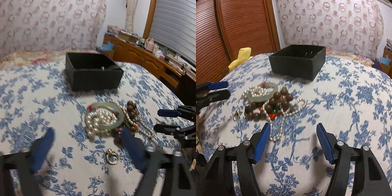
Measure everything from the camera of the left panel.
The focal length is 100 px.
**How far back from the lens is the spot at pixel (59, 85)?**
24.6 centimetres

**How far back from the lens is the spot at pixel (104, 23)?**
188.2 centimetres

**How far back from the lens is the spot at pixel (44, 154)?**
7.3 centimetres

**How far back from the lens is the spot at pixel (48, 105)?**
19.2 centimetres

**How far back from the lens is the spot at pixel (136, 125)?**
18.5 centimetres

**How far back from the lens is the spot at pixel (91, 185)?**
10.4 centimetres

